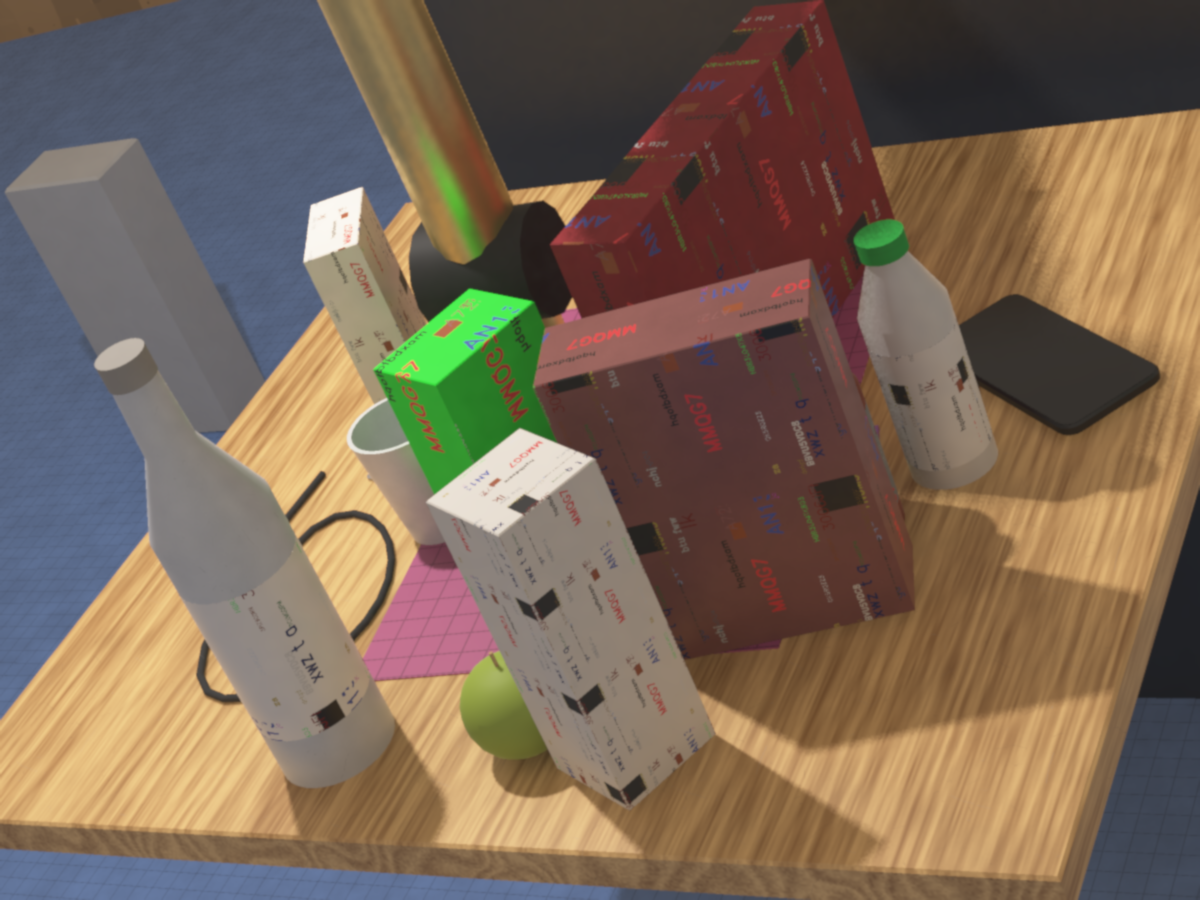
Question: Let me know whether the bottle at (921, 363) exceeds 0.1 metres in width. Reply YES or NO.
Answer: NO

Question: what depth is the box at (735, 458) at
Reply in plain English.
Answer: 1.26 metres or so.

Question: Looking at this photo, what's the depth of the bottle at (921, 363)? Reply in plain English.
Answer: It's 1.34 metres away.

